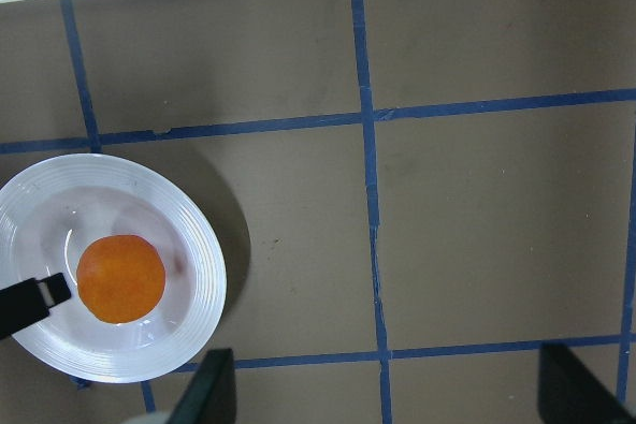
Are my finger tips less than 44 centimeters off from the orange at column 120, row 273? yes
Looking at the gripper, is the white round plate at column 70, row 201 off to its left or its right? left
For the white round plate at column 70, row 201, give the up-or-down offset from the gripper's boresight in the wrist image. 1.1 centimeters up
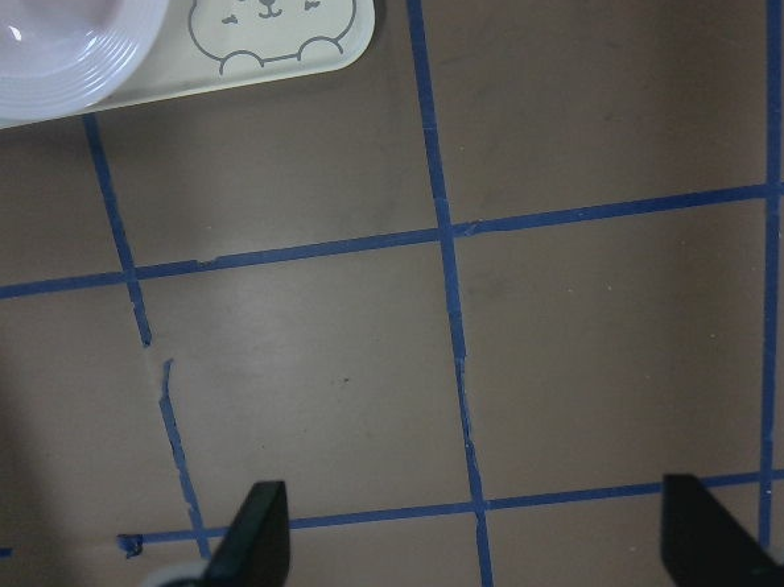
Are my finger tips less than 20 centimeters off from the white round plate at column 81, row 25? no
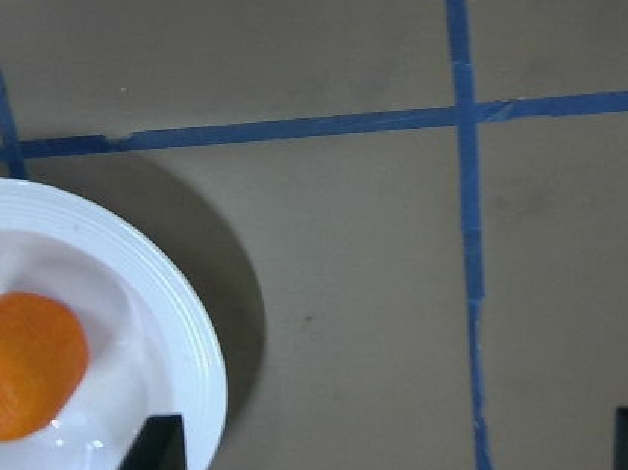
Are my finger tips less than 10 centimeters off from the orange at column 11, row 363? no
